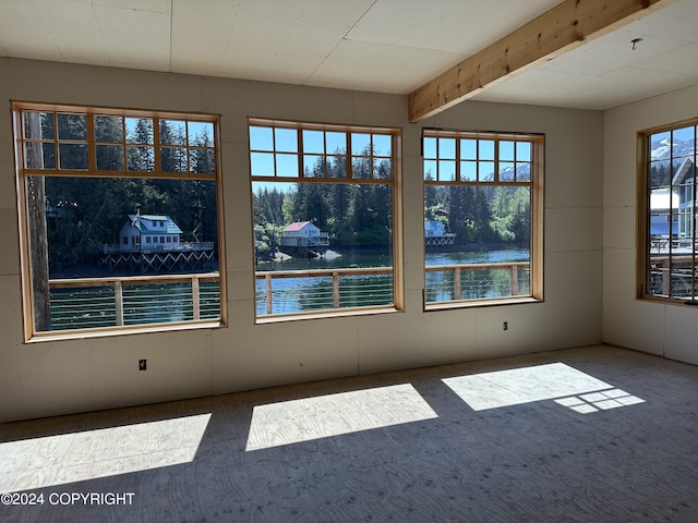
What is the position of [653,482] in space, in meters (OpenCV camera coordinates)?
(1.83, 1.33, 2.78)

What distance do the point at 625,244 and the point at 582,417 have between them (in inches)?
120

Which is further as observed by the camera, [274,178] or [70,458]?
[274,178]

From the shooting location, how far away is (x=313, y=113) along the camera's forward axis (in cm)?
480

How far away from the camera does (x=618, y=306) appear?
604 cm

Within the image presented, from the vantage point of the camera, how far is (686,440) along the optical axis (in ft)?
10.9

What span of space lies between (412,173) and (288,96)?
62.5 inches

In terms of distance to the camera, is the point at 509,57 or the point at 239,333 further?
the point at 239,333

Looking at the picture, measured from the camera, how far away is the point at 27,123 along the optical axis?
4.21m

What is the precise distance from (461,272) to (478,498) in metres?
3.78

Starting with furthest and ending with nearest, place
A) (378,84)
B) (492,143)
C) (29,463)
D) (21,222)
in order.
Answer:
(492,143) > (378,84) > (21,222) > (29,463)

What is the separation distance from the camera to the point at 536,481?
2828mm

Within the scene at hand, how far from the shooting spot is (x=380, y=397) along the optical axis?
4363 millimetres

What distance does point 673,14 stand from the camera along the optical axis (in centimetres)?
334

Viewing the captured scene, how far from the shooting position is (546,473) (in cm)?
292

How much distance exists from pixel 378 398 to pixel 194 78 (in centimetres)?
347

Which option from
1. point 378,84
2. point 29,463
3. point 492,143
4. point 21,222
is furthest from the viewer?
point 492,143

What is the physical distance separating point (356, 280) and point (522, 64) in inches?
128

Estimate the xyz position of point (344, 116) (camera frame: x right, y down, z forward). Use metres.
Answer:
(-0.05, -1.55, 4.92)

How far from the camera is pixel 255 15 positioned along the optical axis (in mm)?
3209

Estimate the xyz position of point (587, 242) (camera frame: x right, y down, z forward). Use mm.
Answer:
(3144, -252, 6109)

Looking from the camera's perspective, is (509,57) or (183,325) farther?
(183,325)

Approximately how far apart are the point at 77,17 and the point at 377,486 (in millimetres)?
3689
